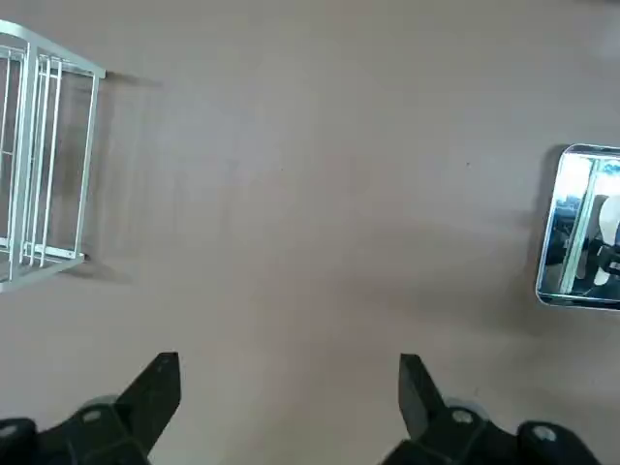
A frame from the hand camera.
- How far does the camera sit from the spot at pixel <310, 364>? Round it.
- 65 cm
- Range to the spot at pixel <247, 408>? Round it.
- 67 cm
- How far away does the spot at pixel <376, 171> sit from the point where this was shot? Round it.
- 61 cm
- In the actual world, the spot at pixel <528, 312> is how far from the spot at pixel <520, 352>? Round it.
- 7 cm
- Estimate the distance between the camera and the spot at pixel <528, 312>. Round it.
- 64 cm
- what is distance of the spot at pixel <306, 163> to the camera
Round it.
- 61 cm
